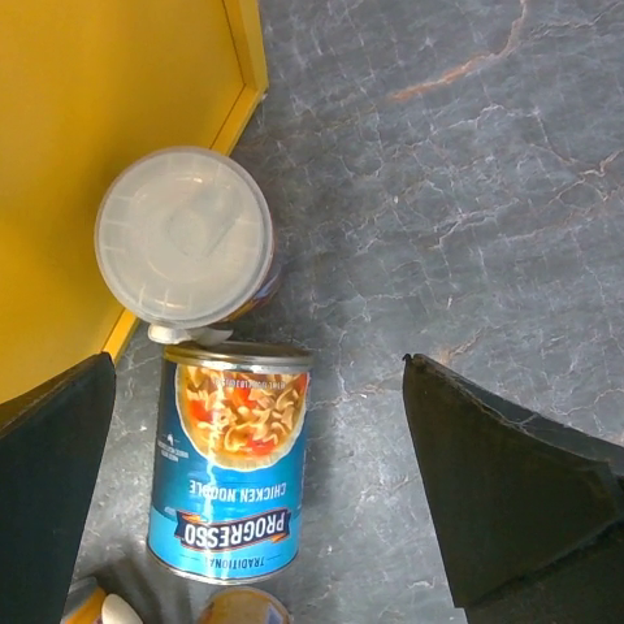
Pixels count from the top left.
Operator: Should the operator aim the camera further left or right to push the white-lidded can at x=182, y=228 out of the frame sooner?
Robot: Right.
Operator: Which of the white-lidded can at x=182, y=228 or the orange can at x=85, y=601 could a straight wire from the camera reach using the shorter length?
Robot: The white-lidded can.
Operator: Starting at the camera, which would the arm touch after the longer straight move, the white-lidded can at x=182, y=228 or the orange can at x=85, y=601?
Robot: The orange can.
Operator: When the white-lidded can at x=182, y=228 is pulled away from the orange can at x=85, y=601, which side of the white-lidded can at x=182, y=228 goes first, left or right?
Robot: Right.
